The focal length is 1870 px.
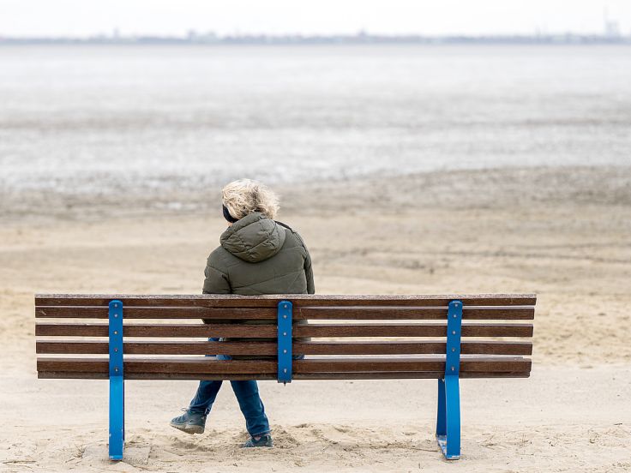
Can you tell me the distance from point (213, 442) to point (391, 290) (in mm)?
10569

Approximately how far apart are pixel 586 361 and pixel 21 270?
10.5m

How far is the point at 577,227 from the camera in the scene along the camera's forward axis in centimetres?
2813

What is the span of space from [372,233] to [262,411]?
17741 mm

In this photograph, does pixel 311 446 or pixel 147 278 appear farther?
pixel 147 278

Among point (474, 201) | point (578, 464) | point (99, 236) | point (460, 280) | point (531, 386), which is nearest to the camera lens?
point (578, 464)

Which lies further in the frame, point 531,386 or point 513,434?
point 531,386

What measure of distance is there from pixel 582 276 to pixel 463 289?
1.88m

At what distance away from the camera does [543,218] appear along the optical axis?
2975 cm

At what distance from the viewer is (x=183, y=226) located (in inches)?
1144

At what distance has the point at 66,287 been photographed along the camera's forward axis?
69.2 ft

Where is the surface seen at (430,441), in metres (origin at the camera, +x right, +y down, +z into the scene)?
(0.63, 1.11, 10.15)

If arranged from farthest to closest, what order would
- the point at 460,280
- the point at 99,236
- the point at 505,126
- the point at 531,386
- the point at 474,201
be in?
the point at 505,126 → the point at 474,201 → the point at 99,236 → the point at 460,280 → the point at 531,386

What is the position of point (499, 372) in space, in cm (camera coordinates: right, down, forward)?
(92, 68, 938)

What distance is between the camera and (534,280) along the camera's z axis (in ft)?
70.2

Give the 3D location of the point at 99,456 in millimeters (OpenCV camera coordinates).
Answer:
(-1102, 1119, 9482)

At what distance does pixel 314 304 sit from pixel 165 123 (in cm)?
6006

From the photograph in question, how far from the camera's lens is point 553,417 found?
11300 mm

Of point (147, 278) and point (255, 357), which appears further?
point (147, 278)

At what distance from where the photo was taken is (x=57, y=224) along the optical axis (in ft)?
98.9

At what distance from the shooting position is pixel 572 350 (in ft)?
48.2

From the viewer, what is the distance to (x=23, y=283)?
21523 millimetres

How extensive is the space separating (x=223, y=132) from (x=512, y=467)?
53.8 meters
